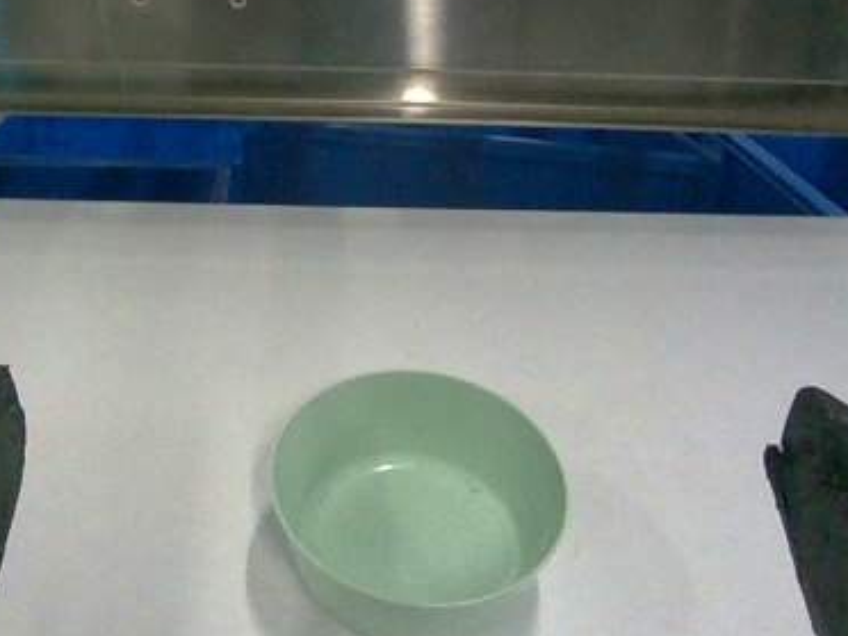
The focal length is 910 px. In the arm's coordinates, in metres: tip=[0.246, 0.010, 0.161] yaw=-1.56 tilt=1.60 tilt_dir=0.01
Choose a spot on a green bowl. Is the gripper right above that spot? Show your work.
Green bowl: pixel (416, 504)
Going straight down, the gripper lands: below the image
Gap right in the image ≈ 0.035 m
Gap up in the image ≈ 0.215 m
Image right, in the arm's axes = (cos(yaw), sin(yaw)) = (cos(-1.56), sin(-1.56)) = (0.011, -1.000)
Image up, in the arm's axes = (-sin(yaw), cos(yaw)) = (1.000, 0.011)
Move = gap right · image right + gap up · image up = 0.035 · (0.011, -1.000) + 0.215 · (1.000, 0.011) = (0.215, -0.033) m
New position = tip + move = (0.246, 0.010) + (0.215, -0.033) = (0.461, -0.023) m
Length of the move = √(0.215² + (-0.033)²) = 0.218 m
Lined up (within 0.02 m)? 0.218 ≥ 0.02, so no
